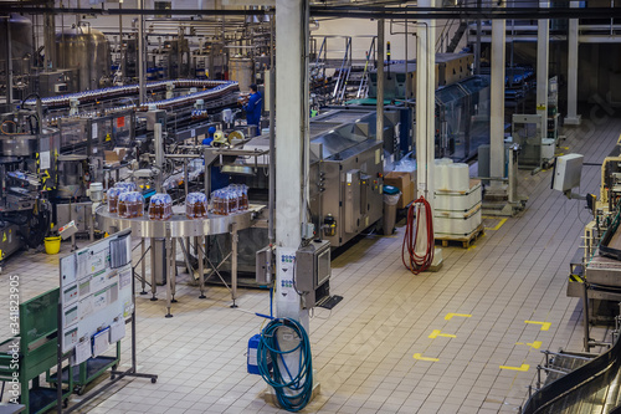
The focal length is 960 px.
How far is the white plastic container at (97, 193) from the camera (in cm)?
1384.4
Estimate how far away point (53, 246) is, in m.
13.969
